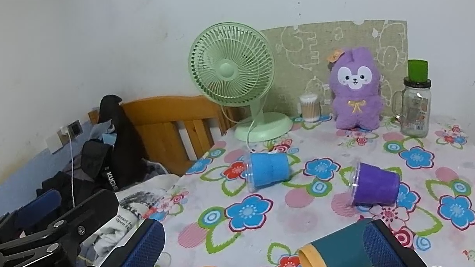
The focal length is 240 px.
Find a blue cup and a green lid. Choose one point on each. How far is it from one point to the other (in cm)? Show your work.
Blue cup: at (265, 169), depth ≈ 43.9 cm
Green lid: at (417, 68), depth ≈ 44.0 cm
Difference across the image ≈ 41.3 cm
Depth difference = 44.0 - 43.9 = 0.1 cm
Distance = √(difference across the image² + depth difference²) = √(41.3² + 0.1²) = 41.3 cm
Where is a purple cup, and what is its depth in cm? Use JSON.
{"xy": [372, 186], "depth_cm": 33.4}
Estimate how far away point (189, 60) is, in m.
0.55
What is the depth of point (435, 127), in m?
0.53
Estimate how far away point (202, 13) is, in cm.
68.0
